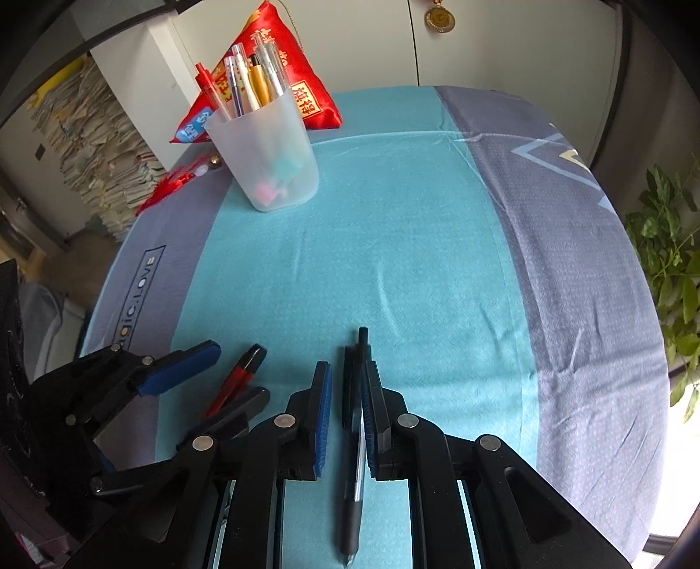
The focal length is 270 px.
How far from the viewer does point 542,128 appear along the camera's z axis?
218 mm

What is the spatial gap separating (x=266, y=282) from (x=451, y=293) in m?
0.124

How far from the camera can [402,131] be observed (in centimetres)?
24.1

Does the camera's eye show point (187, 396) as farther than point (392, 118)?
No

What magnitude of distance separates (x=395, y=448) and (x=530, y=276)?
0.466 feet

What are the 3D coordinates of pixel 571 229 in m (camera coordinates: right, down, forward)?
(0.180, -0.056, 0.156)

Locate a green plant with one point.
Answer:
(670, 262)

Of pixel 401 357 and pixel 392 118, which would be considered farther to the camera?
pixel 392 118

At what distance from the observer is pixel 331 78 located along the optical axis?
1.500 ft

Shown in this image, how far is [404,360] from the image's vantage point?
0.142 metres

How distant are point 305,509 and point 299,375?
0.079 m

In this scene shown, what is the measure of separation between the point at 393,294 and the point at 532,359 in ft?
0.306

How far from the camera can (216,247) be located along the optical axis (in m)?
0.215

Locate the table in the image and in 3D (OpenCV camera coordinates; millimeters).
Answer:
[569, 262], at (160, -26, 145)

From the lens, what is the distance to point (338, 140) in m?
0.252

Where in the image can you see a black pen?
(355, 433)

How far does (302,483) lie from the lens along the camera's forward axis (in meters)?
0.120

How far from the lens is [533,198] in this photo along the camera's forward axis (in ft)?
0.574

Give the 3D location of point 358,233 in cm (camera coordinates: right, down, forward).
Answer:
(0.8, -4.7, 18.9)
